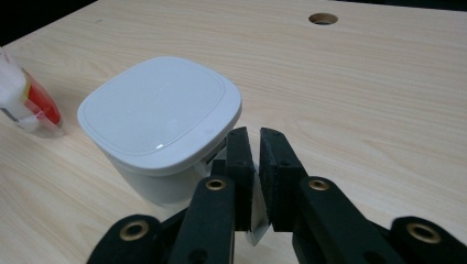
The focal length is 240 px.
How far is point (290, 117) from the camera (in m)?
0.271
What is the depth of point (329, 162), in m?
0.228
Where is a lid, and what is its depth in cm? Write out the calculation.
Position in the image: (160, 114)
Endpoints: (112, 158), (207, 68)
Apparent size = √((207 − 112)² + (158 − 68)²) = 131 px
Physical size ≈ 8.5 cm
Depth = focal length × physical size / apparent size = 240 × 8.5 / 131 = 15.6 cm
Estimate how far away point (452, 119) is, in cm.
24.9
